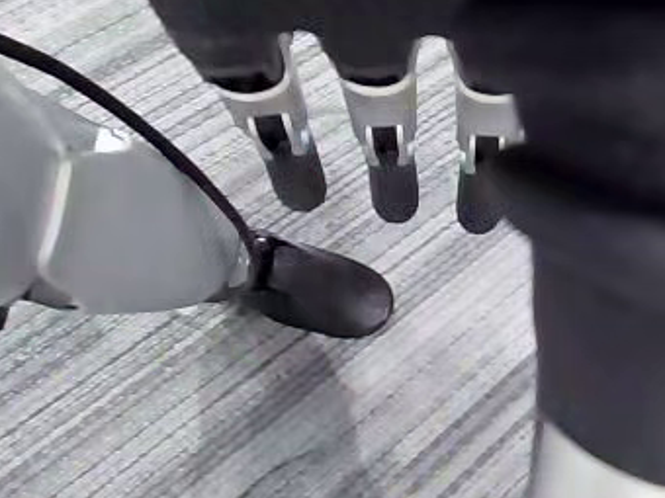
**Question:** Tell me the distance between the camera and the spot at pixel x=431, y=172. Tell me briefly.
**Answer:** Close to 55.5 centimetres.

**Question:** In this picture, how far from the camera is the spot at pixel x=61, y=172? Tell me briefly.
**Answer:** Estimated at 21.3 centimetres.

**Question:** does the spot at pixel x=245, y=456 sit closer to the lens than the spot at pixel x=286, y=12 does
Write 1 for yes and 0 for no.
**Answer:** 0

**Question:** How far from the camera would you say the spot at pixel x=386, y=145 is? Answer in a sentence.
**Answer:** The spot at pixel x=386, y=145 sits about 17.3 centimetres away.

**Question:** What's the range from the camera to the spot at pixel x=505, y=336? Tell me briefly.
**Answer:** Approximately 51.2 centimetres.

**Question:** how far between the spot at pixel x=431, y=172 and the spot at pixel x=386, y=145
Tell me briefly.
**Answer:** Around 39.3 centimetres.

